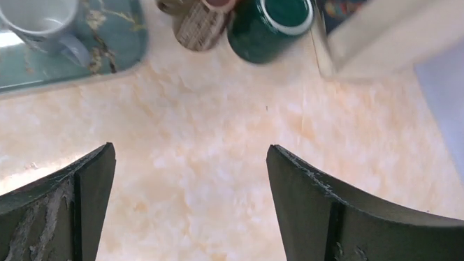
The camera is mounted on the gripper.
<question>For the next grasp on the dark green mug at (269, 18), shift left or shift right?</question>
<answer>right</answer>
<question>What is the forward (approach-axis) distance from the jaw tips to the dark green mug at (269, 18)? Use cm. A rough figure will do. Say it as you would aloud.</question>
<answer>twenty-two centimetres</answer>
